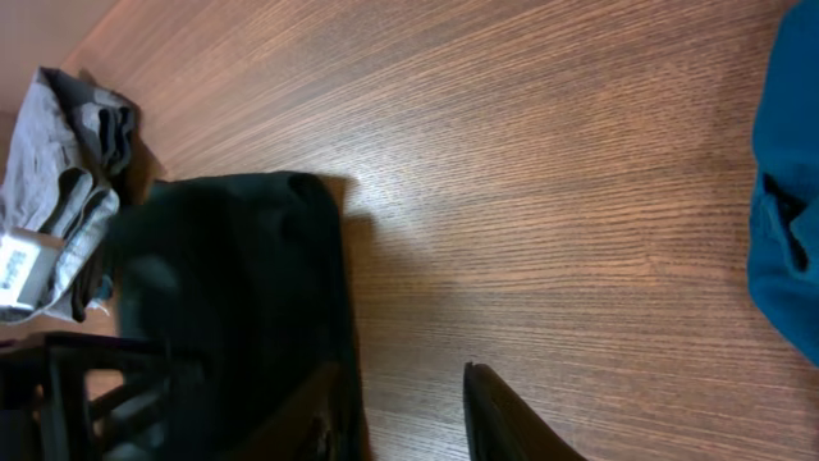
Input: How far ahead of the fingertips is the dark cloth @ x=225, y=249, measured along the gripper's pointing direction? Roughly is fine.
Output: About 22 cm
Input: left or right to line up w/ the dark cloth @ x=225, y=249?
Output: Left
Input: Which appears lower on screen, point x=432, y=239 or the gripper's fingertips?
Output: The gripper's fingertips
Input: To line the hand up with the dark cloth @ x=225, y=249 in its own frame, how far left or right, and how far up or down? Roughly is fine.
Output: Left 14 cm, then down 8 cm
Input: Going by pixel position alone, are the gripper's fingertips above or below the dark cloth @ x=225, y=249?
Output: Below
